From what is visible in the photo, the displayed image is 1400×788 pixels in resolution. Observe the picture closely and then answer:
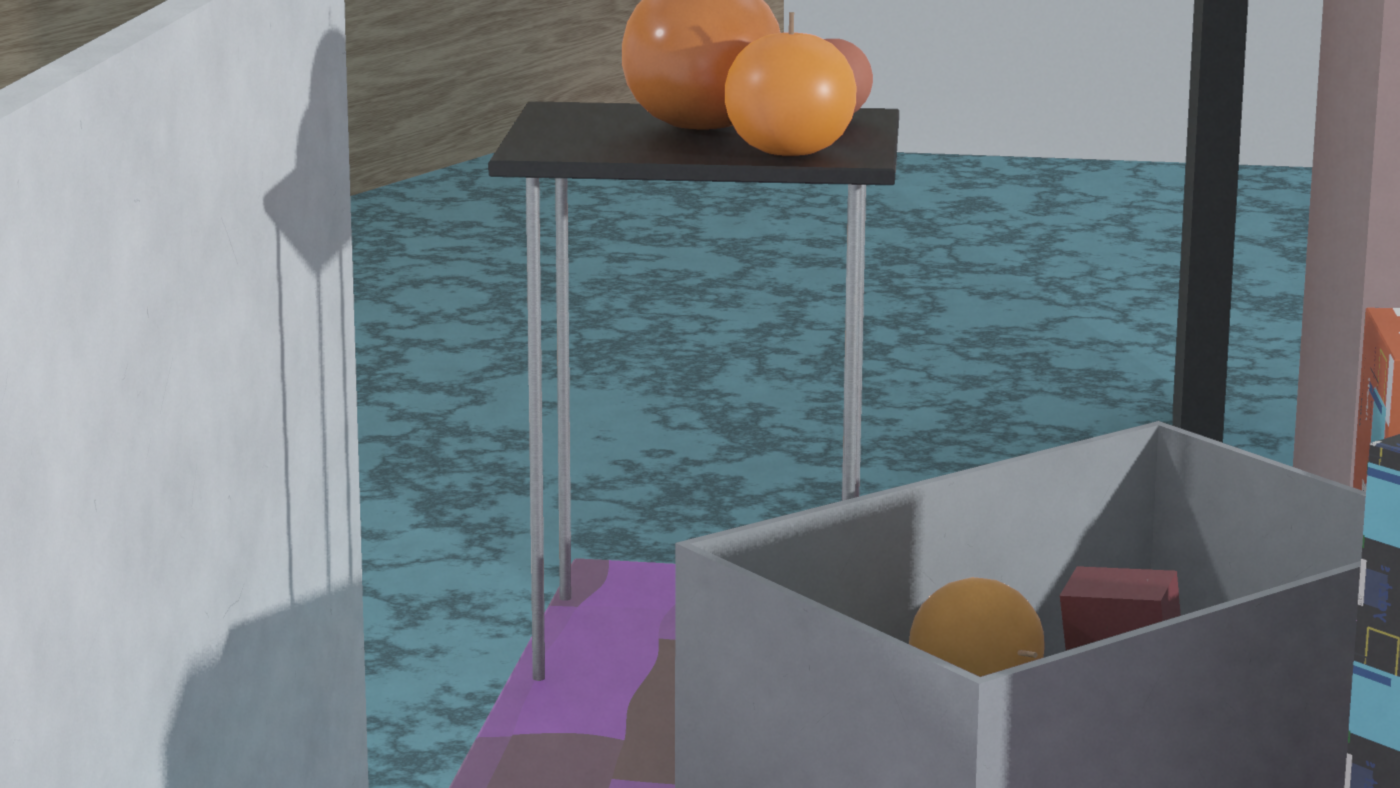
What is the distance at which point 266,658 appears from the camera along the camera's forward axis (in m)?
1.516

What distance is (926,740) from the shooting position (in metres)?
1.218

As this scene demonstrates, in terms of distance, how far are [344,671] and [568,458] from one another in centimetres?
19.7

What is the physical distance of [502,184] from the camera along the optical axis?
18.593 ft

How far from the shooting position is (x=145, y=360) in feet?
4.292

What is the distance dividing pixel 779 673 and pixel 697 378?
3188 millimetres

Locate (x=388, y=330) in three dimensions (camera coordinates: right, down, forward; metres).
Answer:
(-0.486, -0.099, 4.715)

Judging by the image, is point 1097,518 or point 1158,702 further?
point 1097,518

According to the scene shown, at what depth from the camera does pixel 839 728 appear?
4.146 ft

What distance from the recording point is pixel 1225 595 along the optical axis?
4.878 ft

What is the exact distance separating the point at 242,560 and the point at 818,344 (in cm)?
321.3

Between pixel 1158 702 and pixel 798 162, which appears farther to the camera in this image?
pixel 798 162

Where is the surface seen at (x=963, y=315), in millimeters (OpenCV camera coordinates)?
(419, -125, 4811)

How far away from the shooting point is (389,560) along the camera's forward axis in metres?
3.731

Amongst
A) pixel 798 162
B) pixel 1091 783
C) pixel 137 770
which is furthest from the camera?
pixel 798 162

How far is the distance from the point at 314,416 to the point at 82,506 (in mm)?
352

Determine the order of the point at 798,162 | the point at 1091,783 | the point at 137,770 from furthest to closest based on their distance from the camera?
the point at 798,162
the point at 137,770
the point at 1091,783

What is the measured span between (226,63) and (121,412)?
0.204 m

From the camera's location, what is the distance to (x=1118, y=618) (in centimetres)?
136.6

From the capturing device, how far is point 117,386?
4.178 feet

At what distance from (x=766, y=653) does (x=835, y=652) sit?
0.160 feet

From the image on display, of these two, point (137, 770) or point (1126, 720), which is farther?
point (137, 770)

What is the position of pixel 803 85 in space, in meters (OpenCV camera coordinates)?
(0.047, -0.142, 1.388)
